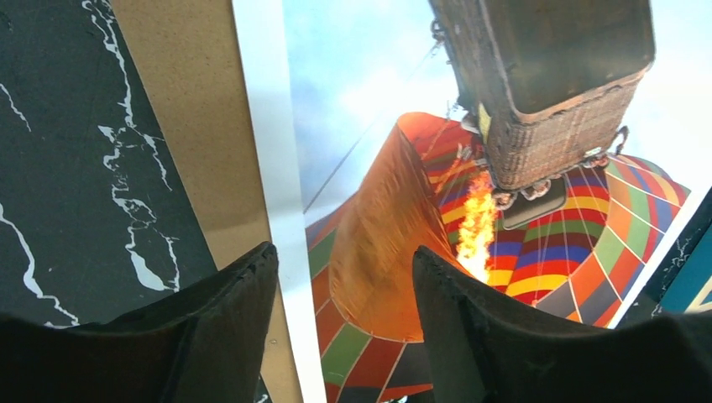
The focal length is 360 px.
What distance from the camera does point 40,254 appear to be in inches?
5.81

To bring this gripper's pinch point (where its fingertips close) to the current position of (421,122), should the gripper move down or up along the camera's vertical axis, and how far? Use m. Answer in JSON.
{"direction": "up", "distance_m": 0.053}

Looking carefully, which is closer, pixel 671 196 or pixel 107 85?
pixel 107 85

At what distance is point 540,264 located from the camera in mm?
242

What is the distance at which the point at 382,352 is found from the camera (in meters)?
0.249

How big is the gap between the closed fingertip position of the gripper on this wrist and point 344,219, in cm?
2.8

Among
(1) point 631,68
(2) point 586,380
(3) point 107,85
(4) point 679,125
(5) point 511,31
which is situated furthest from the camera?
(4) point 679,125

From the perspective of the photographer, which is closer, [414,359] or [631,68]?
[631,68]

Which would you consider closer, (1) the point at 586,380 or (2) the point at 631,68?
(1) the point at 586,380

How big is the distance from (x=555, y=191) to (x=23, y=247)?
0.846 ft

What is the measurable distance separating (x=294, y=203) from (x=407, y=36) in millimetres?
83

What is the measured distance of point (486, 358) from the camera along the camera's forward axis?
0.233 feet

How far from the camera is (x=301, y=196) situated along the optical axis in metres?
0.162

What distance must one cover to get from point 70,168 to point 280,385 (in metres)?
0.179

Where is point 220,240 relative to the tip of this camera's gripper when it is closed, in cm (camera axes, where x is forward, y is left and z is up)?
(1.5, 5.6, 0.1)

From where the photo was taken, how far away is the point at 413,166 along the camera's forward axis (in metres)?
0.169

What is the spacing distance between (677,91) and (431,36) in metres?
0.153

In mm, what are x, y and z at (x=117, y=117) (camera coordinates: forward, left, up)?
(127, 82, 31)

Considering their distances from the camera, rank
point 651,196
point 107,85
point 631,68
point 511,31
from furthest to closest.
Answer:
point 651,196 > point 631,68 > point 511,31 > point 107,85

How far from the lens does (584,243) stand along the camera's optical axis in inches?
9.61

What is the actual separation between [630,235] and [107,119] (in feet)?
1.037

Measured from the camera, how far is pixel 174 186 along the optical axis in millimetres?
147

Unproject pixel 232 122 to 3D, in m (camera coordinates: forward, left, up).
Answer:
(0.136, 0.044, 0.031)

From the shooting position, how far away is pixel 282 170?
0.152 m

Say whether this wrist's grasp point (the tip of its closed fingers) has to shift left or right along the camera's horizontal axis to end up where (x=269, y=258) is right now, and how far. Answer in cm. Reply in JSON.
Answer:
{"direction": "left", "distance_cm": 2.8}

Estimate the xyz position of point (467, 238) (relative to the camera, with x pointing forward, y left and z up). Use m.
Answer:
(0.207, -0.067, -0.019)

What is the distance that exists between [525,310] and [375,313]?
15.0 centimetres
